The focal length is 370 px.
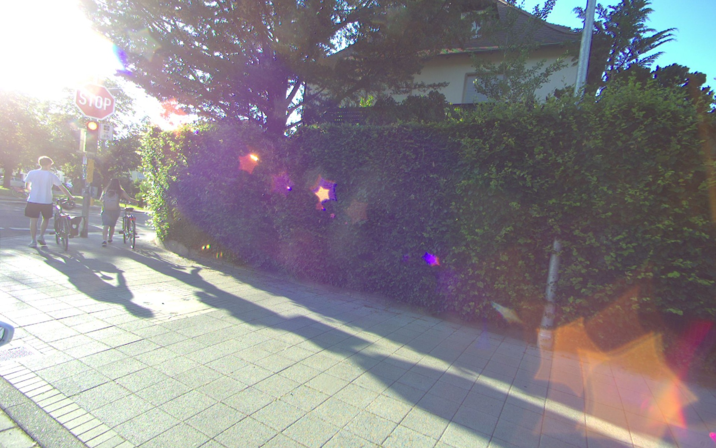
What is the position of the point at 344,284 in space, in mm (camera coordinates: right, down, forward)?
(-262, 858, 6482)

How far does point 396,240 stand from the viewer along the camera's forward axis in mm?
5821

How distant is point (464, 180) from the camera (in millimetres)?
5237

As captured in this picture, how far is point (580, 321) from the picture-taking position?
4.56 meters

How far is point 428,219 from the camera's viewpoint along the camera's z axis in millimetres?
5577

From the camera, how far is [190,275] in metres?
6.75

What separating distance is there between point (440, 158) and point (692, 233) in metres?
3.01

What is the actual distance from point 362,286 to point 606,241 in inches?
140

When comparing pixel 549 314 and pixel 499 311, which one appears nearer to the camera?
pixel 549 314

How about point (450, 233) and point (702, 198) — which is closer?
point (702, 198)

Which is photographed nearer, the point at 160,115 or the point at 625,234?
the point at 625,234

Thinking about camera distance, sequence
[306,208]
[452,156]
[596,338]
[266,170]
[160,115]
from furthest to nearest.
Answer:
[160,115] > [266,170] > [306,208] > [452,156] > [596,338]

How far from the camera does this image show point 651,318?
4543 millimetres

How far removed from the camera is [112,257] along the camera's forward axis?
25.8 ft

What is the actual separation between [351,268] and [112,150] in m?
35.5

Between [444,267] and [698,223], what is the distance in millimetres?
2902

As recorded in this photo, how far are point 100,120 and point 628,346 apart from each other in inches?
491

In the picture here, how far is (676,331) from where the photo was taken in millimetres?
4610

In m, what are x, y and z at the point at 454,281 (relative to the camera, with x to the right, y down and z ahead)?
(1.39, 0.67, 5.39)

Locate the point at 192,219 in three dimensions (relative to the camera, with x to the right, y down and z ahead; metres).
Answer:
(-3.75, -0.31, 8.27)

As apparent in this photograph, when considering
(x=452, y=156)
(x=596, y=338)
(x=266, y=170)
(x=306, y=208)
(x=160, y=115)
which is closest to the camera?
(x=596, y=338)

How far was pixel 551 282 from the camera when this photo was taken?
475 cm

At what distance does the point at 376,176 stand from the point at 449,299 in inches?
85.2
